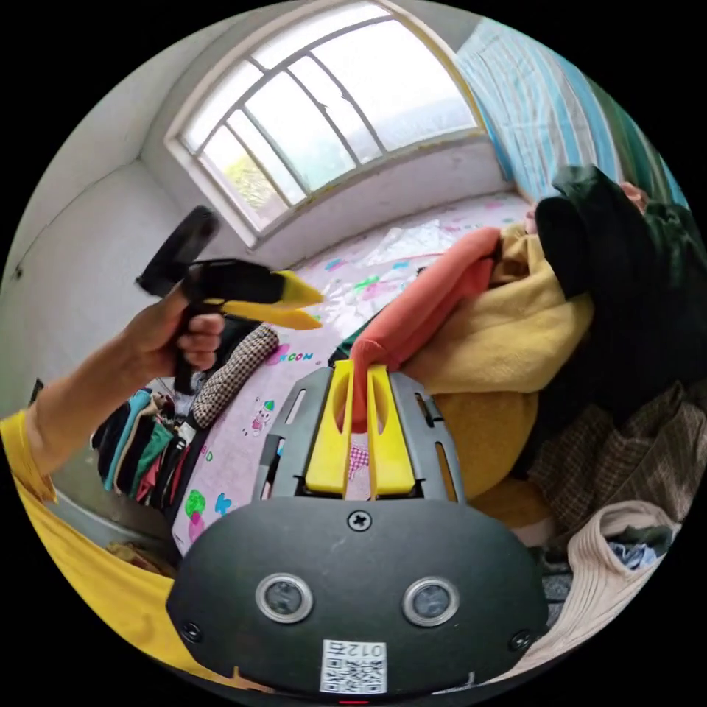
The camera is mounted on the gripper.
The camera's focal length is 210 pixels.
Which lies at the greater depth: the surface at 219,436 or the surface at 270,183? surface at 270,183
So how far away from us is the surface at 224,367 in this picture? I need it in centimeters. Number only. 104.0
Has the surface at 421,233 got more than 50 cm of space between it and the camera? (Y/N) Y
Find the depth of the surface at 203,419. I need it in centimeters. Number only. 87.7
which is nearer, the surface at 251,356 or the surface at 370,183 surface at 251,356
